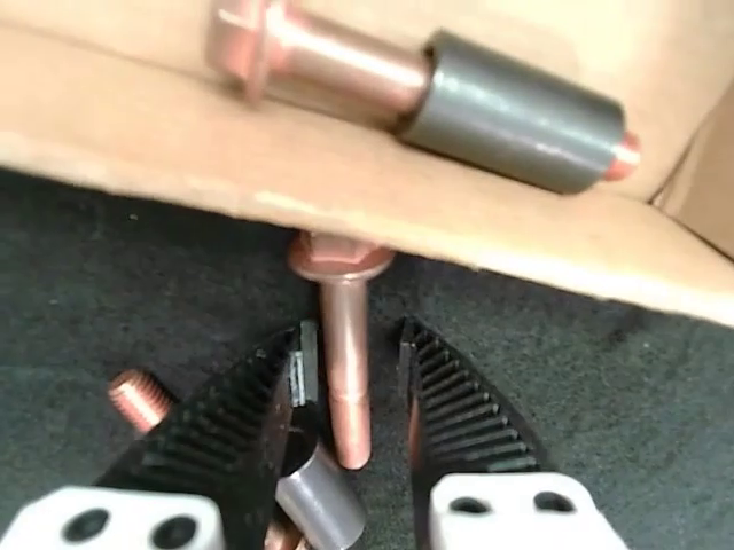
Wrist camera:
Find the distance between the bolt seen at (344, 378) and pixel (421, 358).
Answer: 1.8 centimeters
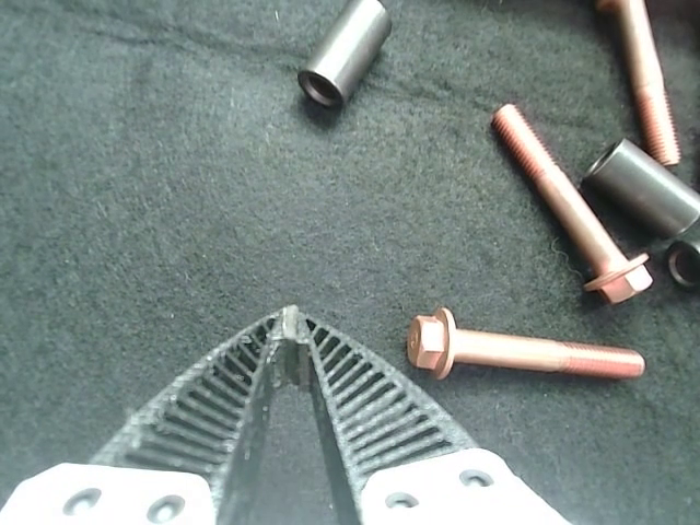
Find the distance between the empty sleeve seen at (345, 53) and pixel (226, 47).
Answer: 4.3 centimeters
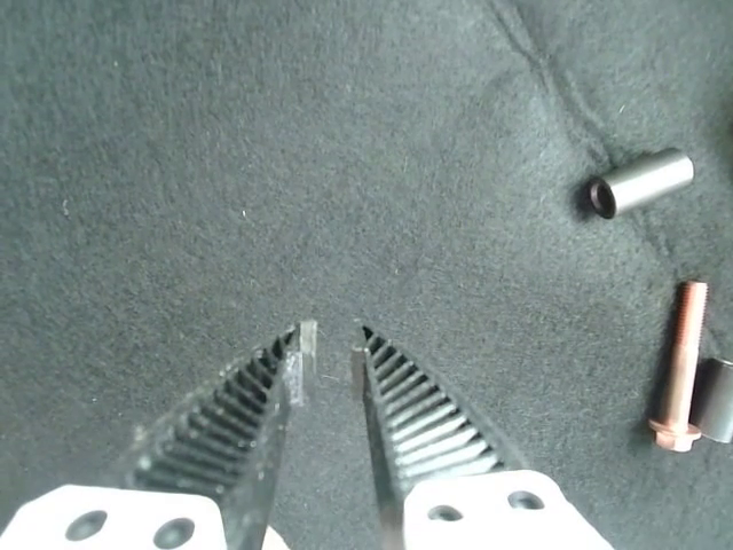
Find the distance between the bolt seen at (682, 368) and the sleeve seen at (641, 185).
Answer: 7.9 centimeters
